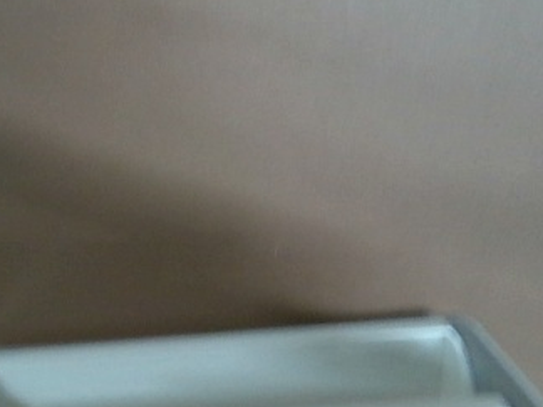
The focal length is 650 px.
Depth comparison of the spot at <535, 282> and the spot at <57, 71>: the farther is the spot at <535, 282>.
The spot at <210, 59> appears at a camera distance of 303 millimeters.
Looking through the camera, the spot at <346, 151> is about 330 millimeters away.
